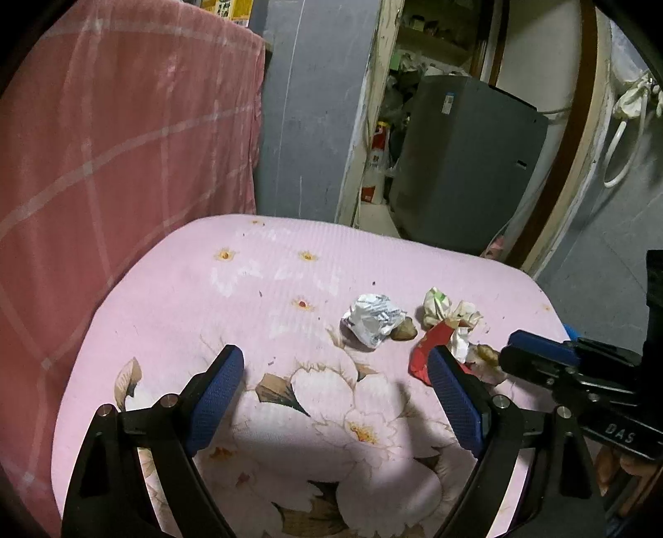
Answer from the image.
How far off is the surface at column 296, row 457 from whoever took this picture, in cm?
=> 9.6 cm
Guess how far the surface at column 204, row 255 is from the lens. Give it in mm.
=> 186 mm
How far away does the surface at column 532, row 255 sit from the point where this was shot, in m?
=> 0.705 m
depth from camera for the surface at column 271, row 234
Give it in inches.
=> 8.6 in
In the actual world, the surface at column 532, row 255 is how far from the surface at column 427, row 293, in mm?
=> 835 mm
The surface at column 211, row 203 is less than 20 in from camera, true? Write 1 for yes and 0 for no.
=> 1
